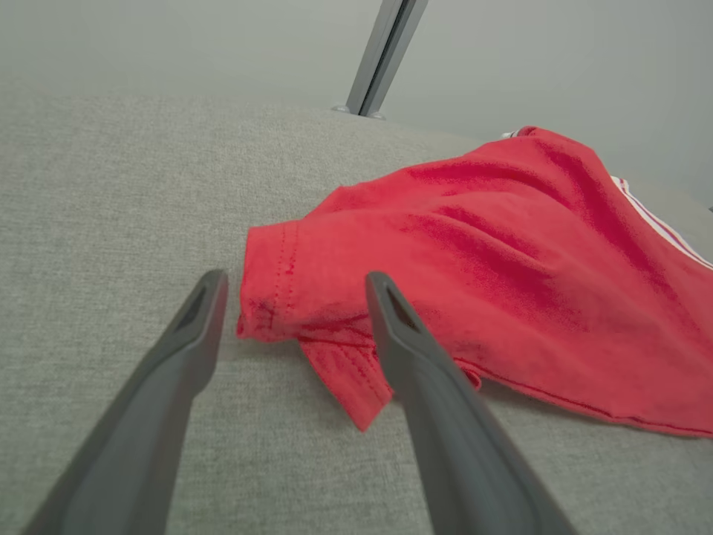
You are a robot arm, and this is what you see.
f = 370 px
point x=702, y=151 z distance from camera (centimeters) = 88
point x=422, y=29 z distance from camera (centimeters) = 57
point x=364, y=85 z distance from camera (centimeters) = 61
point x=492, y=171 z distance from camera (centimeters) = 29
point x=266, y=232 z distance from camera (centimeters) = 14
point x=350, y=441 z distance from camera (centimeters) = 14
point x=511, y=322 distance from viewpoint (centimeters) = 17
